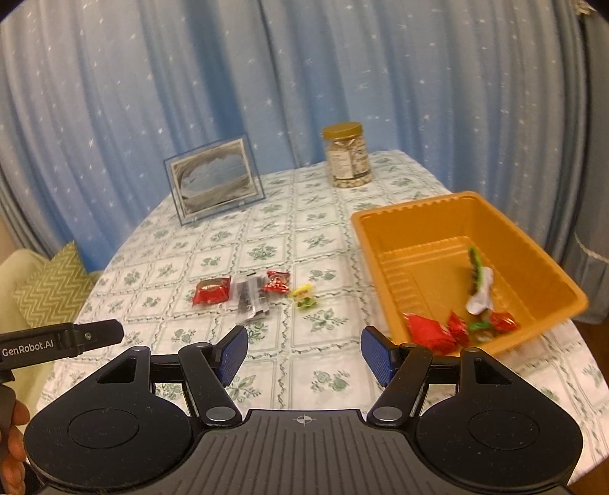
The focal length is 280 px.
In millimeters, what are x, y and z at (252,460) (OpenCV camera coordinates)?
(-10, 36, 43)

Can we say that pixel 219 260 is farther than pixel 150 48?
No

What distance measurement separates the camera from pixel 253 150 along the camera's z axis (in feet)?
2.70

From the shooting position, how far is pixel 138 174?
88.4 centimetres

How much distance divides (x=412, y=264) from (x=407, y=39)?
2.611ft

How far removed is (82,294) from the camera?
2.783 ft

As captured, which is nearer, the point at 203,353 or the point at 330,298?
the point at 203,353

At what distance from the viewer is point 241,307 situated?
378 millimetres

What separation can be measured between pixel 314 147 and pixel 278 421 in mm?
907

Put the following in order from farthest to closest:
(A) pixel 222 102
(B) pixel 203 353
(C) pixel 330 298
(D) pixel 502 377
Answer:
1. (A) pixel 222 102
2. (C) pixel 330 298
3. (B) pixel 203 353
4. (D) pixel 502 377

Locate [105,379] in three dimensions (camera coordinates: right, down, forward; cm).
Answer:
(-5.8, 3.4, 6.4)

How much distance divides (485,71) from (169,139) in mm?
1095

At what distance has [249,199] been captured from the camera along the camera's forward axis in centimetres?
66.7

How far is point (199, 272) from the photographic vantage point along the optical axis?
498 mm

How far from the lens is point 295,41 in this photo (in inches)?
25.87

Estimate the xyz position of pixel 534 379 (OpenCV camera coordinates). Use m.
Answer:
(0.235, 0.117, 0.201)

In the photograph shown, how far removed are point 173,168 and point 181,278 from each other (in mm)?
308

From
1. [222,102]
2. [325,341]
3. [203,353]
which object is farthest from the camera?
[222,102]

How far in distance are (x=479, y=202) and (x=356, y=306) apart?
0.818 feet

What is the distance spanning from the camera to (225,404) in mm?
60

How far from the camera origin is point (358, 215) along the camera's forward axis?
0.40m

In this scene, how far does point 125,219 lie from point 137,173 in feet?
0.70

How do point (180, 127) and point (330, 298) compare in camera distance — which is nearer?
point (330, 298)
